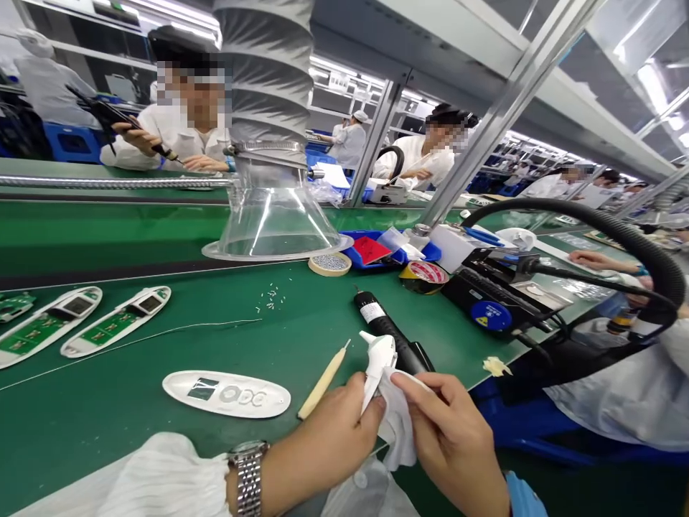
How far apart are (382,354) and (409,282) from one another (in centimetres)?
23.1

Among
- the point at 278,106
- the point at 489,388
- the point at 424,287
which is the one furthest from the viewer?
the point at 489,388

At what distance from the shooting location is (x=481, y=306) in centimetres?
38.9

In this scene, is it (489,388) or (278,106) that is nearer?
(278,106)

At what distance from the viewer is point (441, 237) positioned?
54.7cm

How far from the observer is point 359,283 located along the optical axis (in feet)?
1.402

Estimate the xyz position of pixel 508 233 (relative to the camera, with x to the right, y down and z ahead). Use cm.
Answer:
(43.0, -8.8, 60.5)

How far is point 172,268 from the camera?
1.307ft

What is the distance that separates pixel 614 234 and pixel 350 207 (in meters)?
0.666

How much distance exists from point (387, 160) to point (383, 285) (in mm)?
1164

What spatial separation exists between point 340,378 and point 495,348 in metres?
0.272

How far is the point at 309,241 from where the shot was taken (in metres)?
0.226

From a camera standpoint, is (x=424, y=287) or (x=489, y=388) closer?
(x=424, y=287)

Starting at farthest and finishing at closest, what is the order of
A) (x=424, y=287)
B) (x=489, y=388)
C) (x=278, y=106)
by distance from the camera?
(x=489, y=388) → (x=424, y=287) → (x=278, y=106)

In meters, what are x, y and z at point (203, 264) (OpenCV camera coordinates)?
(-0.268, 0.014, 0.415)

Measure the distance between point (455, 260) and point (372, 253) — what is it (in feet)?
0.719

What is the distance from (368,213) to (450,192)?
0.484 metres

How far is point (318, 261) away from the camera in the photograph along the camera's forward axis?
0.455 m

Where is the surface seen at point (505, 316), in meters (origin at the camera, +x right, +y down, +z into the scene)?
(0.251, 0.121, 0.360)

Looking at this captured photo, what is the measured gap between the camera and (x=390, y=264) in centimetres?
44.3

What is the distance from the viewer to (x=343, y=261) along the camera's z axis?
0.464 m

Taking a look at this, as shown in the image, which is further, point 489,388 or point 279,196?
point 489,388

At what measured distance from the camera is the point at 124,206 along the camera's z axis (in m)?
0.734
